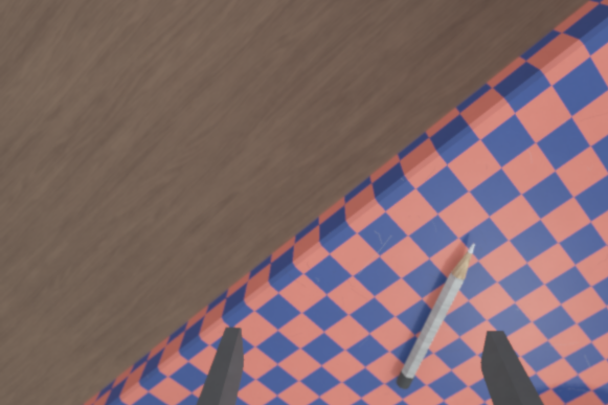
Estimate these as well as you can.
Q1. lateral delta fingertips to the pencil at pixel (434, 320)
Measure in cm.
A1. Right: 4.2 centimeters.

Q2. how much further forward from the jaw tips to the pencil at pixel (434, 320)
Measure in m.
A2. 0.093 meters.

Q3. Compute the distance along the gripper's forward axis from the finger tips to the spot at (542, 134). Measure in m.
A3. 0.097 meters.

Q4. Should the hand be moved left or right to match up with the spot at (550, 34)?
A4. Right.

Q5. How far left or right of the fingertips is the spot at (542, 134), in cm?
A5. Right: 8.0 centimeters.

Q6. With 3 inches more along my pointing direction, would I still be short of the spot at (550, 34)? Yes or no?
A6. Yes.

